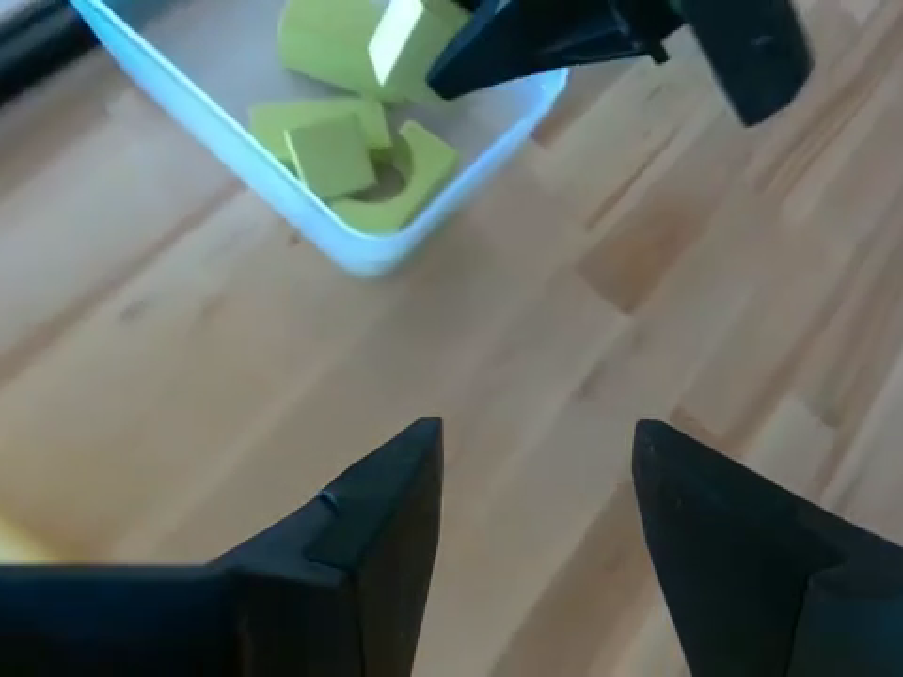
i need the depth for the yellow-green block @ x=424, y=157
Measure in cm.
27.3 cm
If the end effector should aim straight at the yellow-green block @ x=424, y=157, what in-plane move is needed? Measure in cm.
left by 4.2 cm and up by 4.1 cm
